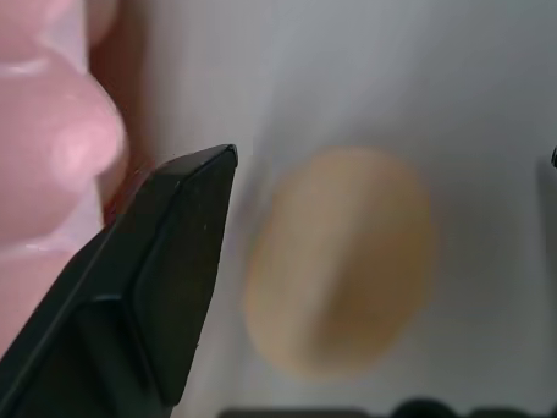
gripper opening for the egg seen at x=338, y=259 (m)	0.041
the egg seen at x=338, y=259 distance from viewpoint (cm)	10.5
